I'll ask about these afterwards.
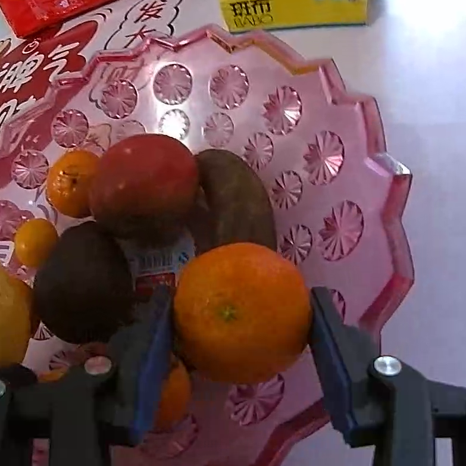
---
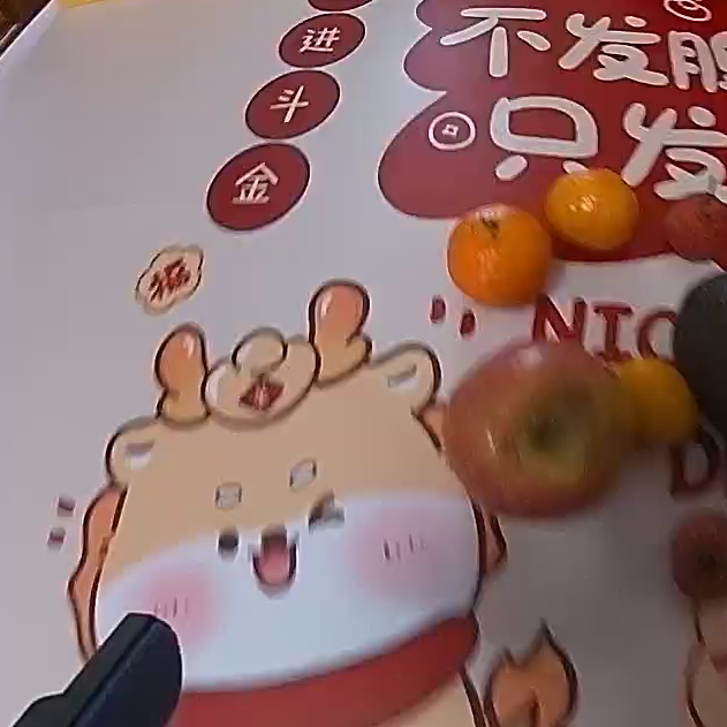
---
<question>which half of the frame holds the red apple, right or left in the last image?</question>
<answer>right</answer>
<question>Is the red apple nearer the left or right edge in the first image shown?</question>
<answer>left</answer>
